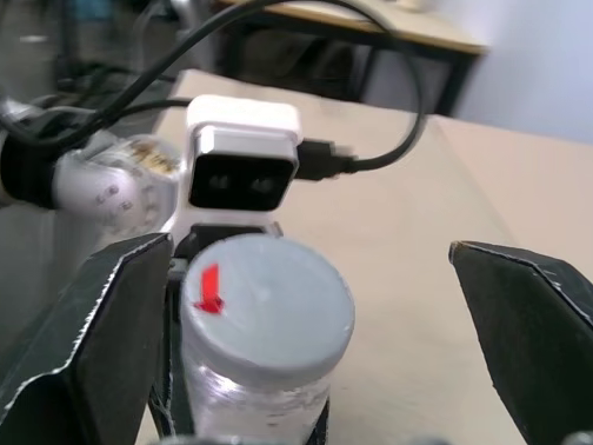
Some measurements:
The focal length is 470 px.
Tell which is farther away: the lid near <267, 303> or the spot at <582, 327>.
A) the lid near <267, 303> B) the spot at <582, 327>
A
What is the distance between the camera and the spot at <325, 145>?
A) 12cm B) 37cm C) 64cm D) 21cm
D
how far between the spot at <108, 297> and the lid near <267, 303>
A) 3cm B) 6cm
B
